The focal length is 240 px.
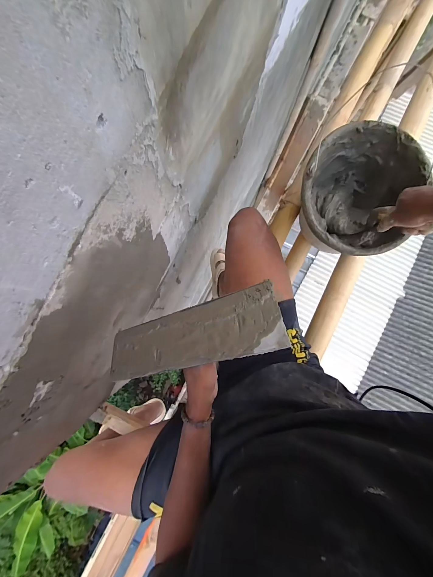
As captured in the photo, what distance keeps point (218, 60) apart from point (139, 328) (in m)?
0.452

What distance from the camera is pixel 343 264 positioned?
66.5cm

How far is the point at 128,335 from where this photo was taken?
43.2 cm

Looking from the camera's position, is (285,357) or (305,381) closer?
(305,381)

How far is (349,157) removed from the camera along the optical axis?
0.583 m

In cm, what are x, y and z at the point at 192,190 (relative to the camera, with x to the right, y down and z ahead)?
(-5.5, -21.9, 53.7)

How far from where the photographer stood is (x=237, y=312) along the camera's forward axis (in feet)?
1.264

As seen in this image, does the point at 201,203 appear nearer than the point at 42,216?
No

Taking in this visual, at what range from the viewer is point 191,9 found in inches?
9.91

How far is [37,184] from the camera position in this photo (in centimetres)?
18.1

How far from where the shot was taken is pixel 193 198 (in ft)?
1.878

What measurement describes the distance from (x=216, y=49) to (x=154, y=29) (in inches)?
7.26

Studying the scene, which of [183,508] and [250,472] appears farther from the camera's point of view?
[183,508]

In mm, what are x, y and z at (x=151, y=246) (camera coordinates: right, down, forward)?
(-125, -81, 468)

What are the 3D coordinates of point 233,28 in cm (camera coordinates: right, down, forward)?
(2.6, -39.6, 36.7)

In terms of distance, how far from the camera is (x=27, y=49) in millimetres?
136

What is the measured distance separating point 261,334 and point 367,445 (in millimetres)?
177

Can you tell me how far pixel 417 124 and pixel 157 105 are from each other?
814mm

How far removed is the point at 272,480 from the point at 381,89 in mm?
1027

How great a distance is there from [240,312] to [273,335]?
0.206 ft

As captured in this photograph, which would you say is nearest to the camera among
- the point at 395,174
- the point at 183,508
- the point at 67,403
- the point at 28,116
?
the point at 28,116

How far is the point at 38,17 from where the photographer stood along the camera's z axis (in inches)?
5.30

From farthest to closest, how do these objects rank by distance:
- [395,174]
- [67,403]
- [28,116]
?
[395,174], [67,403], [28,116]
